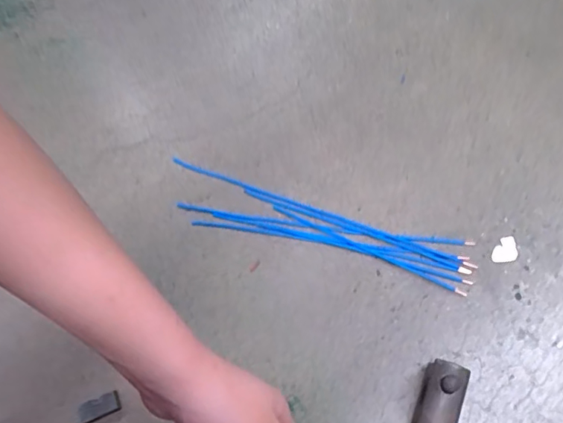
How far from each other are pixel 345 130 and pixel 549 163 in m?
0.270

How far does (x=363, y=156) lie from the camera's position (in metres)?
0.670

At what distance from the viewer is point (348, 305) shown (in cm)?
58.6

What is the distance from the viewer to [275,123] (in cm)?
71.0

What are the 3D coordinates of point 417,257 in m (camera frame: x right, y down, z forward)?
(0.167, 0.056, 0.599)

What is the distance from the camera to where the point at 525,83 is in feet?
2.251

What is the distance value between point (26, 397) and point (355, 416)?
1.224 ft

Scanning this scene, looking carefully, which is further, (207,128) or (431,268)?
(207,128)

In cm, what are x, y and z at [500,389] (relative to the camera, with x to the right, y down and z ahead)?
(23.7, 19.2, 52.2)

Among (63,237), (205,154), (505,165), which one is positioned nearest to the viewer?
(63,237)

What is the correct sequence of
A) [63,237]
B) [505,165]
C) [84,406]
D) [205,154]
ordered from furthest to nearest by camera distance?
1. [205,154]
2. [505,165]
3. [84,406]
4. [63,237]

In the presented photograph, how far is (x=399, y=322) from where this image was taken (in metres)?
0.567

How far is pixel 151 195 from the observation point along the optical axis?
68.3 centimetres

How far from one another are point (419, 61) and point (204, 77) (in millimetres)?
322

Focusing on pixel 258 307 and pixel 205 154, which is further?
pixel 205 154

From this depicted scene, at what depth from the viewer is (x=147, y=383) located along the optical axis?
0.334m

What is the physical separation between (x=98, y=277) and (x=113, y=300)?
1.7cm

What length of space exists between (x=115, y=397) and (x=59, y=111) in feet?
1.413

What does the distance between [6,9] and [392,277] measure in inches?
30.23

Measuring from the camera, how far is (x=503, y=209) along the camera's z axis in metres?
0.608

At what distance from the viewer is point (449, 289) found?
1.879 feet

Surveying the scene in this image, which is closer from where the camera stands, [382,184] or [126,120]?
[382,184]

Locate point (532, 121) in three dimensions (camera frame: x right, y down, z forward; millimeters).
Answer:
(340, -121, 654)
